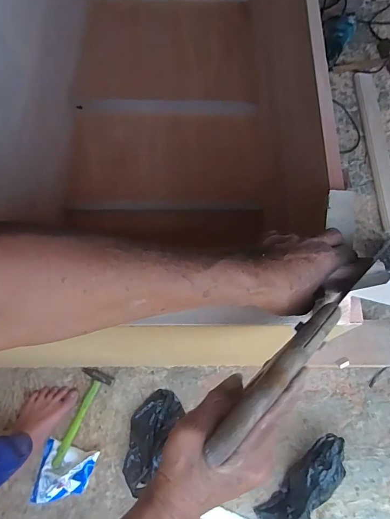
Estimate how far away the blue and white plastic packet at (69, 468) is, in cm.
88.8
